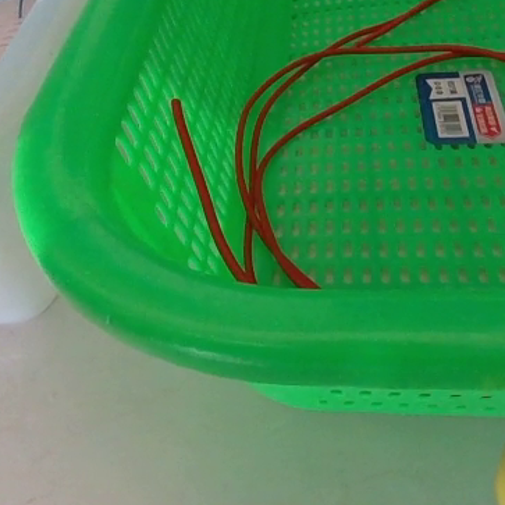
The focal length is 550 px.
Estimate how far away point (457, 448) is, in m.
0.157
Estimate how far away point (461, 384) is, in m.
0.076
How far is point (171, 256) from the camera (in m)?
0.151
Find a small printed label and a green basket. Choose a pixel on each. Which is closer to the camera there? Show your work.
Small printed label: at (461, 105), depth ≈ 24.5 cm
Green basket: at (188, 18), depth ≈ 20.1 cm
Depths: 20.1 < 24.5
Closer to the camera: green basket
